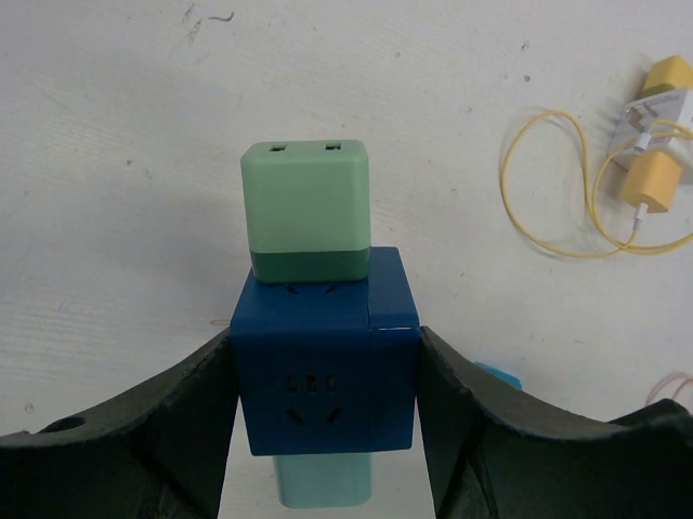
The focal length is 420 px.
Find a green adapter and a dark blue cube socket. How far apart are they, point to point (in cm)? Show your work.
Green adapter: at (304, 186), depth ≈ 13.1 cm
Dark blue cube socket: at (326, 351), depth ≈ 12.8 cm
Offset in the image plane ≈ 5.1 cm
Depth offset = 13.1 - 12.8 = 0.3 cm
Straight-line distance = √(offset in the image plane² + depth offset²) = √(5.1² + 0.3²) = 5.1 cm
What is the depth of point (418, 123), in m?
0.327
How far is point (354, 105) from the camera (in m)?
0.305
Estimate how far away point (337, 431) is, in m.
0.139
